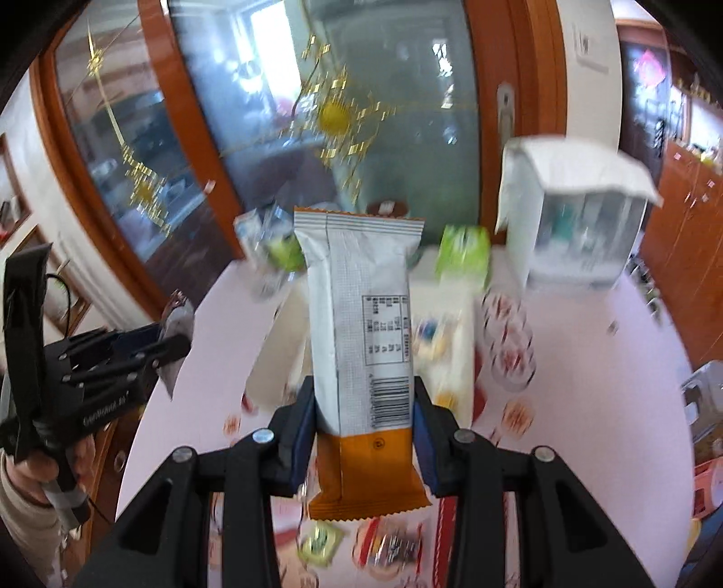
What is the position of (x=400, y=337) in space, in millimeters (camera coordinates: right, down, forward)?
(14, 10, 104)

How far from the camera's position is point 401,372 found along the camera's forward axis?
0.102m

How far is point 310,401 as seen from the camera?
0.326 feet

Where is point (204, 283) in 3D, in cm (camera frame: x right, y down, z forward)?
(-90.1, -15.7, 138.5)

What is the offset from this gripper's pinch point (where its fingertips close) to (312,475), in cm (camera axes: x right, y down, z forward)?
(-7.4, 20.0, 21.5)

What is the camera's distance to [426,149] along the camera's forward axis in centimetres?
49.9

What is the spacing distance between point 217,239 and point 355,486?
58.64 inches

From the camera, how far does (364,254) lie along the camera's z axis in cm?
10.5

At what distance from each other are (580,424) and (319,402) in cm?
43.2

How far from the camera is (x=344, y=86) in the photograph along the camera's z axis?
16.11 inches

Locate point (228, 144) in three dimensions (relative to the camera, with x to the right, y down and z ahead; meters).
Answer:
(-0.322, -0.399, 0.517)

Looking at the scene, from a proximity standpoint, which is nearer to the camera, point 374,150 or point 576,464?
point 576,464

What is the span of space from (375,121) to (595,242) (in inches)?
19.12

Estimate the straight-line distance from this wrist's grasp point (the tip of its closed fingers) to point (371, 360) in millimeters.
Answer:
35

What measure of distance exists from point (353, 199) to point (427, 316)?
33.9 cm

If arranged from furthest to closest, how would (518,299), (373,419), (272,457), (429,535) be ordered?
1. (518,299)
2. (429,535)
3. (373,419)
4. (272,457)

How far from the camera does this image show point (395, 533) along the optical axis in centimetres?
26.4

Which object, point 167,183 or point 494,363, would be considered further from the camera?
point 167,183

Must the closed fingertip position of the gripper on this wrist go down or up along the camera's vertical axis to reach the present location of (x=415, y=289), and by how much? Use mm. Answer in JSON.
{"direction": "up", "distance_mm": 72}

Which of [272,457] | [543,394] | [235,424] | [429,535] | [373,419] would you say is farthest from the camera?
[235,424]

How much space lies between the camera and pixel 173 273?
1.133 metres

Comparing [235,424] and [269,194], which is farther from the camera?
[269,194]

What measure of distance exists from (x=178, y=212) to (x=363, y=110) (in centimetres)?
68.2

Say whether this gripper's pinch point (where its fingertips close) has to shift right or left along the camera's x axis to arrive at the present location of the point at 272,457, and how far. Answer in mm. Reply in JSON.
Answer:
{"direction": "left", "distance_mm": 29}

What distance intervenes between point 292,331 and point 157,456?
39.8 centimetres

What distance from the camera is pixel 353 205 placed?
622 mm

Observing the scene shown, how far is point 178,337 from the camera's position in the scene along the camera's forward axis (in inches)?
7.11
